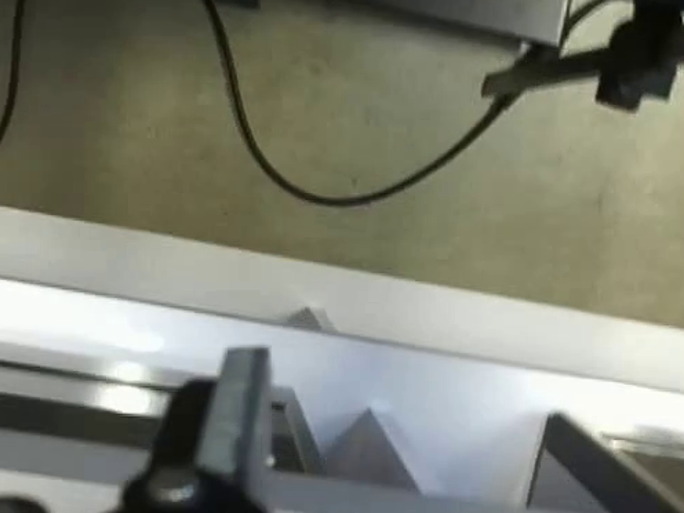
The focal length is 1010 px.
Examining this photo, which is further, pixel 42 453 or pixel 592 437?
pixel 592 437

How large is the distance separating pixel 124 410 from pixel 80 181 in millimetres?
773

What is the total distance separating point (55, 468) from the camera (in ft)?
1.170

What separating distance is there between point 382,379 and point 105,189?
0.692 meters

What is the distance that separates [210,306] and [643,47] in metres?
0.733

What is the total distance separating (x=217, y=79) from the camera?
52.40 inches

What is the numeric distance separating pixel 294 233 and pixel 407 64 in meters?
0.273

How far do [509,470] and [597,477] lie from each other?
13.5cm

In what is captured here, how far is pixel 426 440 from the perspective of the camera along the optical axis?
78.4 cm

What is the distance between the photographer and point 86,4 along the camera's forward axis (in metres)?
1.306

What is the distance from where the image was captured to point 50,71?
1319mm

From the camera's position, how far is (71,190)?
1344 mm

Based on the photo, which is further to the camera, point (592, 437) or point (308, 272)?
point (308, 272)

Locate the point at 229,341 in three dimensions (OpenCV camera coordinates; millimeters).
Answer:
(-85, 64, 764)

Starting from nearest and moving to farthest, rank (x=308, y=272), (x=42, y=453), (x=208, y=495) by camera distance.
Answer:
(x=208, y=495) < (x=42, y=453) < (x=308, y=272)

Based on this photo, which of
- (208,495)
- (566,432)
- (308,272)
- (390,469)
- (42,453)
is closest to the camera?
(208,495)

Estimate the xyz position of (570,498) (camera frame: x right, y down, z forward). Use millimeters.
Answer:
(159, 168, 700)

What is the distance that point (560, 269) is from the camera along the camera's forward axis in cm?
142.7

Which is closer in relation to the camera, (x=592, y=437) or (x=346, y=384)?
(x=592, y=437)

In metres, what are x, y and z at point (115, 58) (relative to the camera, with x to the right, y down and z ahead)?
(-0.294, -0.257, 1.319)

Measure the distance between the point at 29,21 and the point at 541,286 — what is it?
2.542 feet

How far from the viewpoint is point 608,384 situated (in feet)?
2.623

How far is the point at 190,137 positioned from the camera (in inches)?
52.81
